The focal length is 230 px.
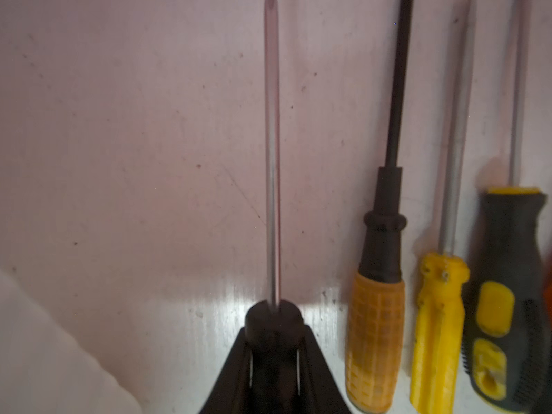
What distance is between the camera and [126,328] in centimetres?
11.5

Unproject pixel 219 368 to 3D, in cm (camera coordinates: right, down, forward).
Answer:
(-2.8, 7.6, 11.8)

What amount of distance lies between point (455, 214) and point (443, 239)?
1.1 centimetres

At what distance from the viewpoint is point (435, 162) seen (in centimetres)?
9.5

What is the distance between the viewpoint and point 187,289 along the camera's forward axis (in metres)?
0.11

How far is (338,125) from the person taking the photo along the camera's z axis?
0.308 ft

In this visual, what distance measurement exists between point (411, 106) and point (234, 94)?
71 mm

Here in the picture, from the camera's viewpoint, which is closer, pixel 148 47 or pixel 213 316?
pixel 148 47

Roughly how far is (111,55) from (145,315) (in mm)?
107

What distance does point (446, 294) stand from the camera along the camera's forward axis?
0.09m

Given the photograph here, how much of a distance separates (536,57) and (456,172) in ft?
0.15

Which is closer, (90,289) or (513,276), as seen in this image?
(513,276)

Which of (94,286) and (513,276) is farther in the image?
(94,286)

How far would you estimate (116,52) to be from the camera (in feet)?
0.30

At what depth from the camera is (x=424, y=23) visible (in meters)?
0.09

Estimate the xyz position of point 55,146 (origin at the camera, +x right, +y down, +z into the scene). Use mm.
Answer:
(-94, -24, 100)

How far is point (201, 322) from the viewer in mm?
113
